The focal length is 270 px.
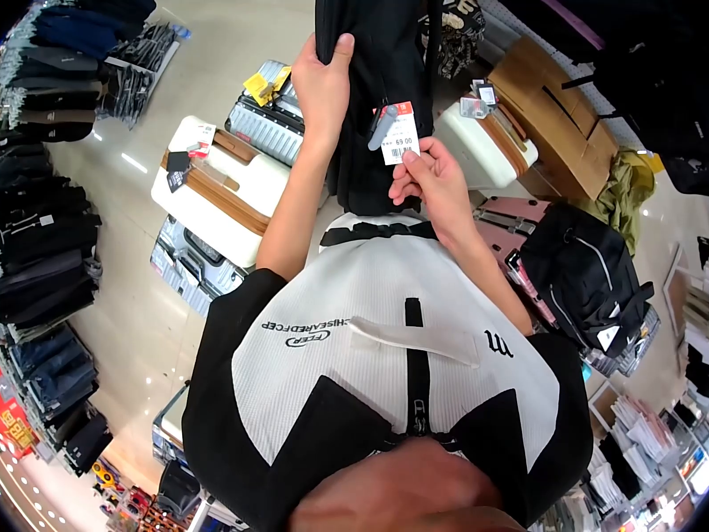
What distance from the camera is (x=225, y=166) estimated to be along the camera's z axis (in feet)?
2.223

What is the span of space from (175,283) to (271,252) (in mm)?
849

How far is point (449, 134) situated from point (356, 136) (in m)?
0.772

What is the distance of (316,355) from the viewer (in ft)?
0.688

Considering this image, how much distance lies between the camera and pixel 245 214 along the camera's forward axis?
0.719m

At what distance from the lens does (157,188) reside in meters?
0.753

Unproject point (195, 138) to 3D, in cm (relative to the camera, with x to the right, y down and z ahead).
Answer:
(-48.3, -39.1, 66.2)

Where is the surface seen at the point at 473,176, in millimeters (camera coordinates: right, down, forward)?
(469, -357, 966)

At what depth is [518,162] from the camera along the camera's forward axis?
2.695 ft

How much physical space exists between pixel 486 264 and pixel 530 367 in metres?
0.135

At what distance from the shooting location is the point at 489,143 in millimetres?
814

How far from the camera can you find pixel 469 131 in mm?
814

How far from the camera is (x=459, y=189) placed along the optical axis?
0.278 meters

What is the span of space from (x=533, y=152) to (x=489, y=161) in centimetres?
21.1

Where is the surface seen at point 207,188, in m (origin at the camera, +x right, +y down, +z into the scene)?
(-0.436, -0.231, 0.702)

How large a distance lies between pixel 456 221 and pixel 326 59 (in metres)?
0.227

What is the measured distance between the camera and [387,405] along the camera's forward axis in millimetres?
167
